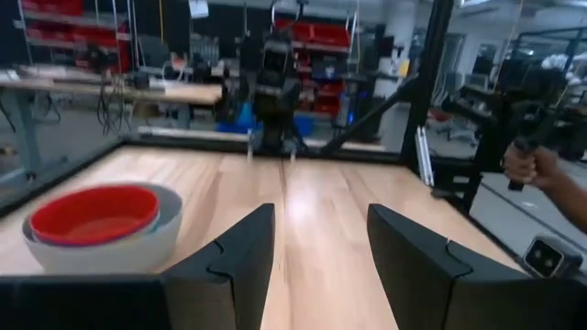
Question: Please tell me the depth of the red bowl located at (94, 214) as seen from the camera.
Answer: Looking through the camera, the red bowl located at (94, 214) is about 365 mm away.

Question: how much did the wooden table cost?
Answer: i can't tell what it cost from a photo.

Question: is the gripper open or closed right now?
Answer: it's open, with a clear gap between the two fingers.

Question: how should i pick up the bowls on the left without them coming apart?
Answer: grip the outermost bowl from the outside and keep it level so the inner ones stay nested.

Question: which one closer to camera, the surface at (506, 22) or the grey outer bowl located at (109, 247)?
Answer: Between the surface at (506, 22) and the grey outer bowl located at (109, 247), the one more in the foreground is the grey outer bowl located at (109, 247).

